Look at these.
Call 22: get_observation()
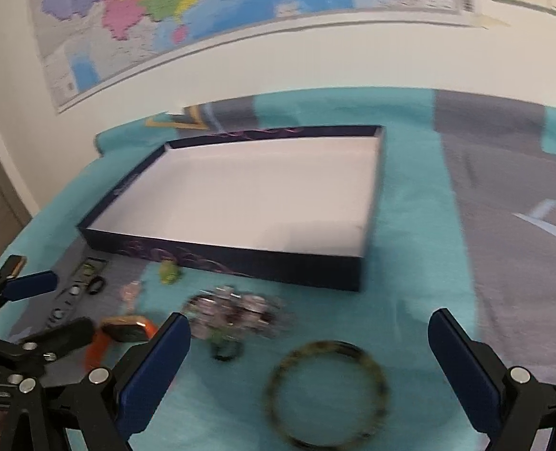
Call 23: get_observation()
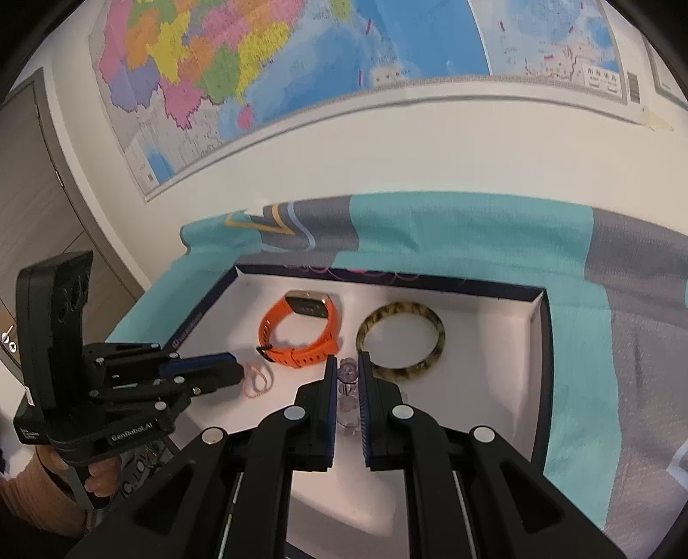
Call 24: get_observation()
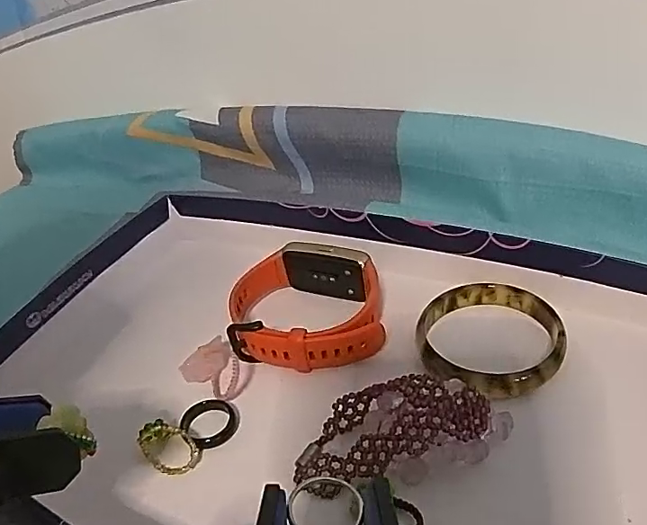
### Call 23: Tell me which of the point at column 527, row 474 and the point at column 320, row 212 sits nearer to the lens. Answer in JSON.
{"result": "point at column 527, row 474"}

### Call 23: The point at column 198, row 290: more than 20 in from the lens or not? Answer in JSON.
{"result": false}

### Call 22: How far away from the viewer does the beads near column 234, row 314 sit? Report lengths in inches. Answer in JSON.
{"result_in": 7.1}

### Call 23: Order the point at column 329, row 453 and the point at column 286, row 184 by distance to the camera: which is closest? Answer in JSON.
{"result": "point at column 329, row 453"}

